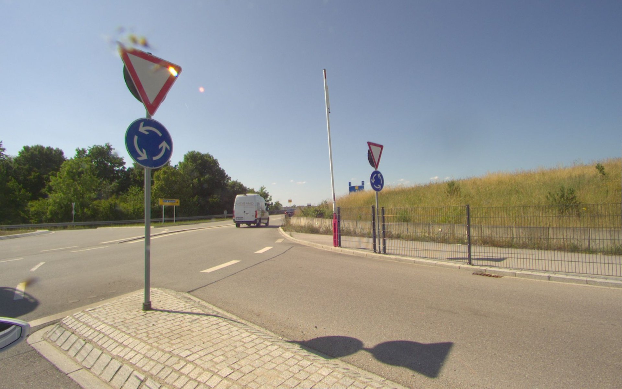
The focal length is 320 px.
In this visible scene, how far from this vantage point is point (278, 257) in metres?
9.08

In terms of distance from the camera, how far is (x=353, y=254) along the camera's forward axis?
934 centimetres

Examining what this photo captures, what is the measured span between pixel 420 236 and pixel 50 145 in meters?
68.2

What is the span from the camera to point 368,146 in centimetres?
880

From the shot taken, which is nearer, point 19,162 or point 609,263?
point 609,263

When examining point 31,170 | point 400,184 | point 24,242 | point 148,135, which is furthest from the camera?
point 31,170

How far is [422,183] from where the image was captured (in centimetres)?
2764

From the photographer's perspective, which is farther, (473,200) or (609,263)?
(473,200)

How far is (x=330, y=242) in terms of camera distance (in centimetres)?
1247

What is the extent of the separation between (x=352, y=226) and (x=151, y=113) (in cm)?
1325

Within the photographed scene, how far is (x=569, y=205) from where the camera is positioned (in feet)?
43.1

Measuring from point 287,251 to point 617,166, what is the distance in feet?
67.8

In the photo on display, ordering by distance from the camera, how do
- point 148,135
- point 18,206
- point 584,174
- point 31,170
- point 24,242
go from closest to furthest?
1. point 148,135
2. point 24,242
3. point 584,174
4. point 18,206
5. point 31,170

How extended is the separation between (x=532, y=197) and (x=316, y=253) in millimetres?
12549

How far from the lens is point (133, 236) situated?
53.6 feet

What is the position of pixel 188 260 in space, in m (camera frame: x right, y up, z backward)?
(-3.36, -1.56, -8.66)

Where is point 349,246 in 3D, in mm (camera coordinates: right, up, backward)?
(1357, -1567, -11281)

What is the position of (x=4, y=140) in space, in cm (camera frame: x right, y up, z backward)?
(-5385, 1014, -5586)

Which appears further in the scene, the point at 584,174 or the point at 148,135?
the point at 584,174

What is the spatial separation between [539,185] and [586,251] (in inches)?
358

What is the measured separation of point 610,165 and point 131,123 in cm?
2557

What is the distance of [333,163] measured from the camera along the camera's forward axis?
10864mm

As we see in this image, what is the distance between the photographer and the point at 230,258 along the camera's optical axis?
351 inches
